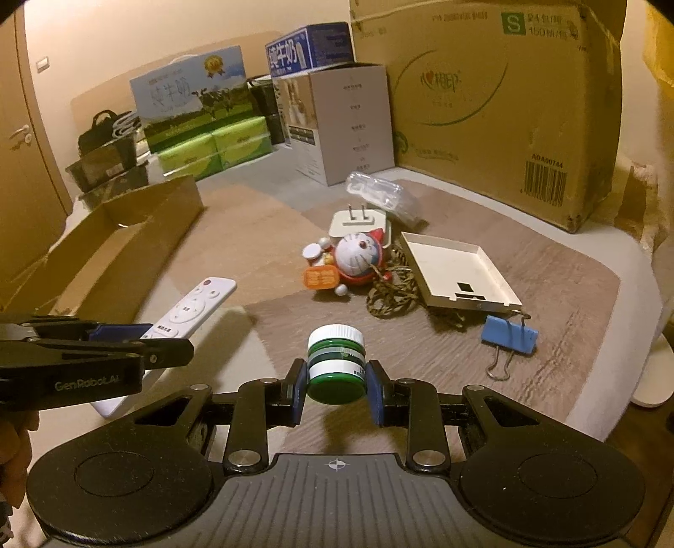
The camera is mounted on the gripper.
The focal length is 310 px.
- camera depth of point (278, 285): 0.293 m
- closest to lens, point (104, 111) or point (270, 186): point (270, 186)
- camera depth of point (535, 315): 0.215 m
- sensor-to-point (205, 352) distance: 0.240 m
